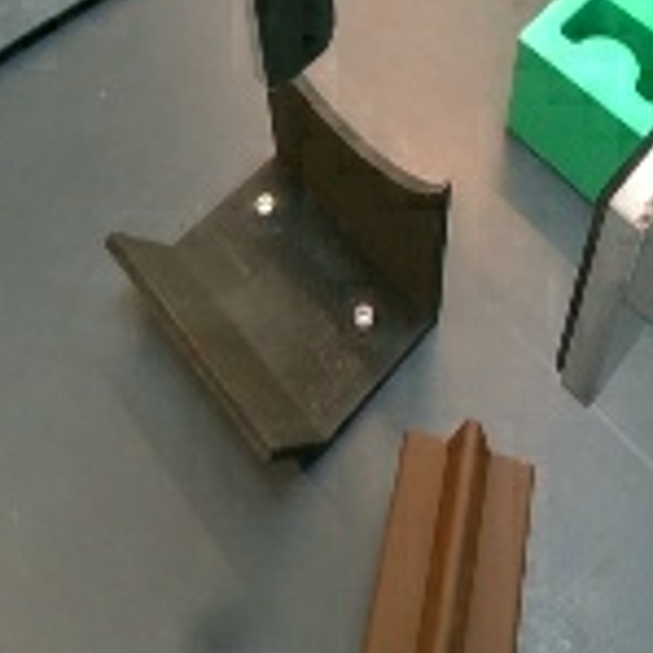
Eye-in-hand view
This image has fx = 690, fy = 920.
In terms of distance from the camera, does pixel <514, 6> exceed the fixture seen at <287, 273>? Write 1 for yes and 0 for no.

1

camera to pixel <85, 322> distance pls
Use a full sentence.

Along the camera's viewing axis, pixel <85, 322> is 35.6cm out.

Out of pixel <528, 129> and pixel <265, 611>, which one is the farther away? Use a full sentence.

Checking pixel <528, 129> against pixel <265, 611>, the farther from the camera turns out to be pixel <528, 129>.

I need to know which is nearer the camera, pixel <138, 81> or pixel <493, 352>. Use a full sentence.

Depth-wise, of pixel <138, 81> and pixel <493, 352>, the nearer is pixel <493, 352>.

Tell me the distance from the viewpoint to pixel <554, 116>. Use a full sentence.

Pixel <554, 116> lies at roughly 35.8cm from the camera.

